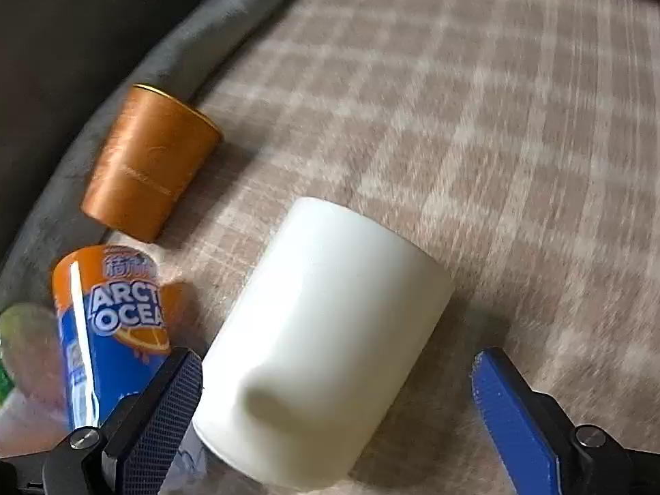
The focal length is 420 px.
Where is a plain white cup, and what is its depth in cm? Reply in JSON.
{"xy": [324, 333], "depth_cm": 13.0}
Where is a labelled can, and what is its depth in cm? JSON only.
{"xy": [112, 330], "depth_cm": 17.4}
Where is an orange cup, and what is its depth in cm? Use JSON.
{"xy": [158, 145], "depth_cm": 22.3}
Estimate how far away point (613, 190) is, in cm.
18.1
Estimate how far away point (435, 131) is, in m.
0.231
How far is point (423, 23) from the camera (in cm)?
27.3
